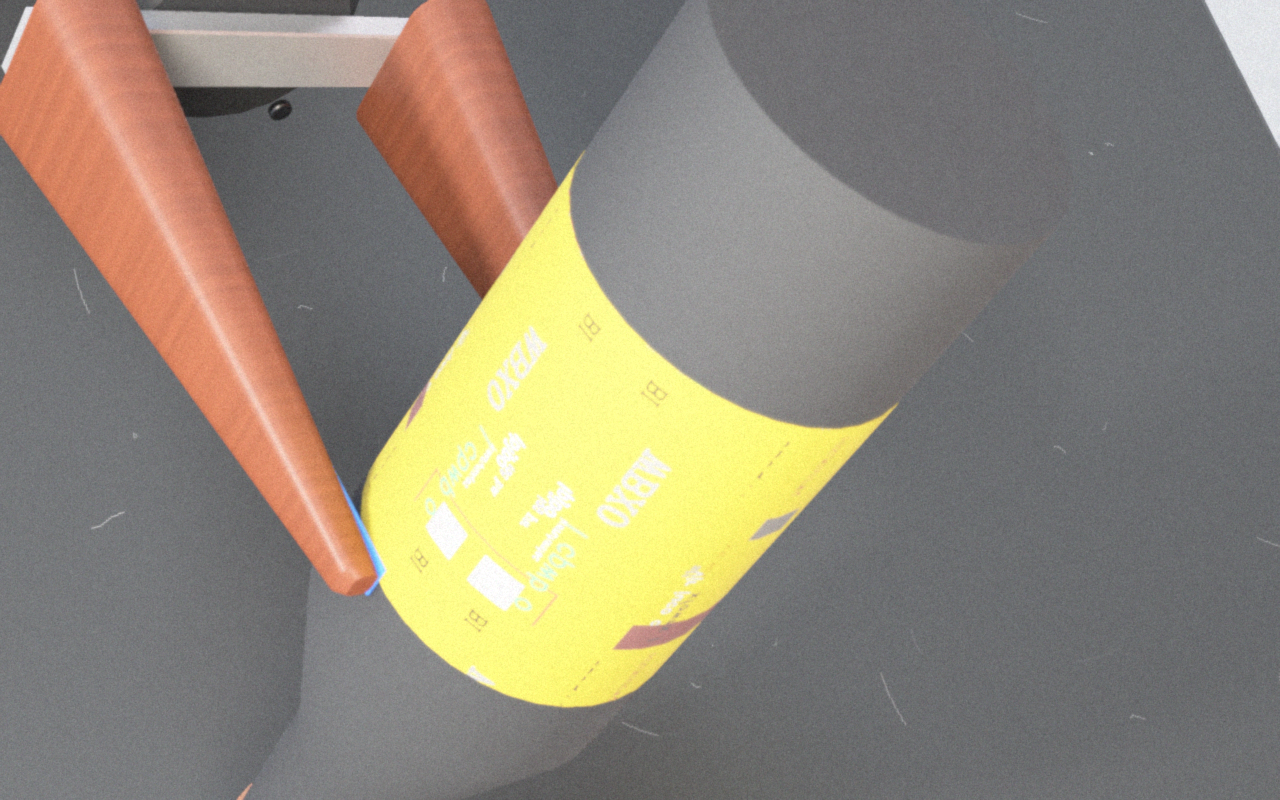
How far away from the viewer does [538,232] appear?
0.322m

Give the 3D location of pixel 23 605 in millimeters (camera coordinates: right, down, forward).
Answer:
(-144, 48, 507)

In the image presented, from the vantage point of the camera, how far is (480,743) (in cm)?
36.0

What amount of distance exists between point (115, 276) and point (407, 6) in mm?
224

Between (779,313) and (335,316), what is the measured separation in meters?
0.268

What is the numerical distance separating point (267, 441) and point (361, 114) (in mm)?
115

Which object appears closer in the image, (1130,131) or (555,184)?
(555,184)

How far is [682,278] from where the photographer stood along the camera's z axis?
0.294 meters

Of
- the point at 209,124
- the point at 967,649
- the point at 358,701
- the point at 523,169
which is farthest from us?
the point at 209,124

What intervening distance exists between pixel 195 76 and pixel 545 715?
147 millimetres

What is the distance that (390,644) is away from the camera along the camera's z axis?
0.353 m

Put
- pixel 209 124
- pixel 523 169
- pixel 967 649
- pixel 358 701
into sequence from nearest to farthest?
pixel 358 701
pixel 523 169
pixel 967 649
pixel 209 124

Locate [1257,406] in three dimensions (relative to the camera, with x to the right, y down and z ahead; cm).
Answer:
(15.2, 0.2, 53.4)

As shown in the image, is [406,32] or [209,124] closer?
[406,32]

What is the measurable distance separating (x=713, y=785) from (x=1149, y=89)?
0.731 ft

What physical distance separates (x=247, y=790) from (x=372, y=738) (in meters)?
0.077

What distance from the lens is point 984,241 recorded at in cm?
28.4

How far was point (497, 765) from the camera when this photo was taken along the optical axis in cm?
36.5

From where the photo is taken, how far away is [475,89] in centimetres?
42.4

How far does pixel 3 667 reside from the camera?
500mm

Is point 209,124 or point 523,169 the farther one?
point 209,124

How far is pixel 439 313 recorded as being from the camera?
1.777 ft

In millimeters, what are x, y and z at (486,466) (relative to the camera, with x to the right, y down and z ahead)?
(-23, 10, 328)
